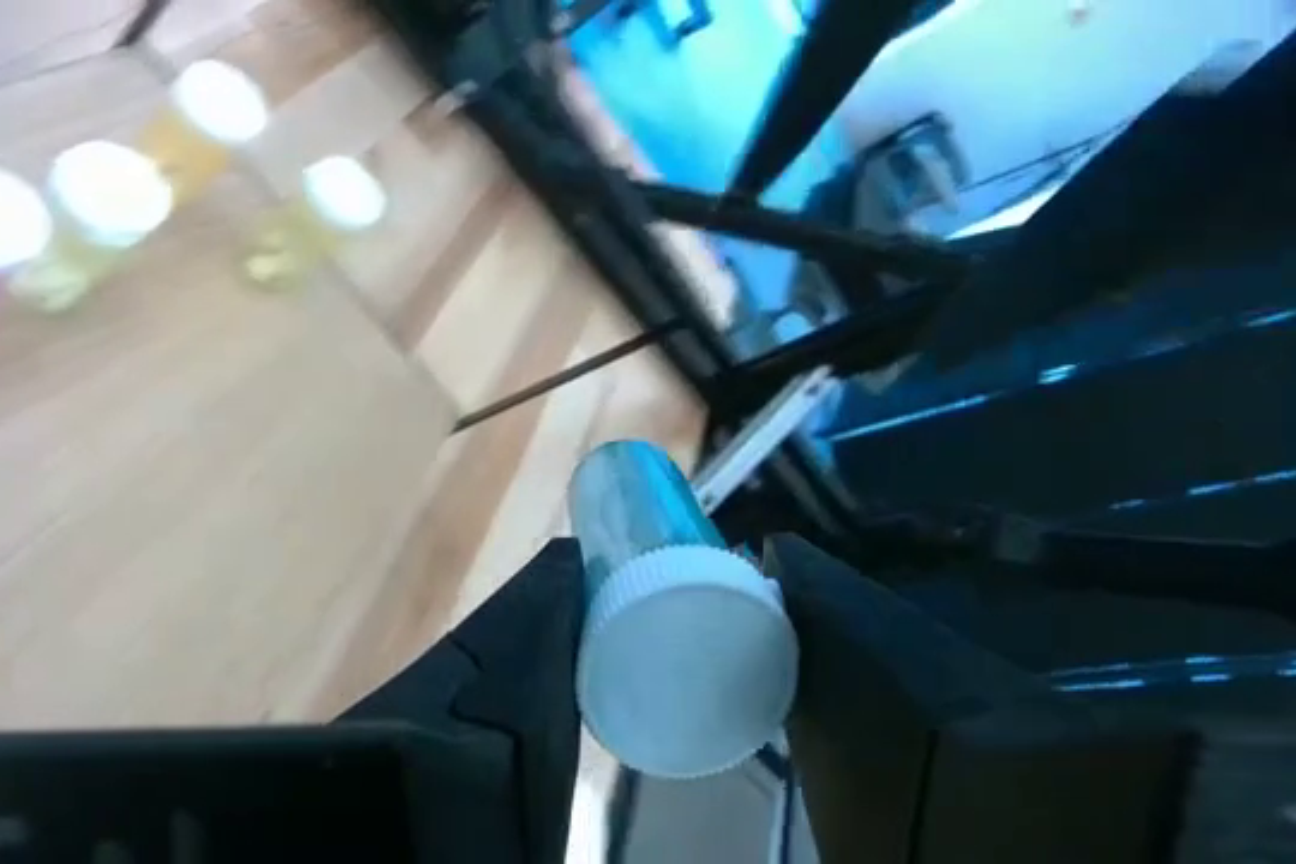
- Could you tell me whether the small yellowish bottle at pixel (337, 205) would fit into a gap 1 centimetre wide? (yes/no)
= No
- Let me know the depth of the small yellowish bottle at pixel (337, 205). Measure in centimeters. Roughly is fine. Just the number.
= 27
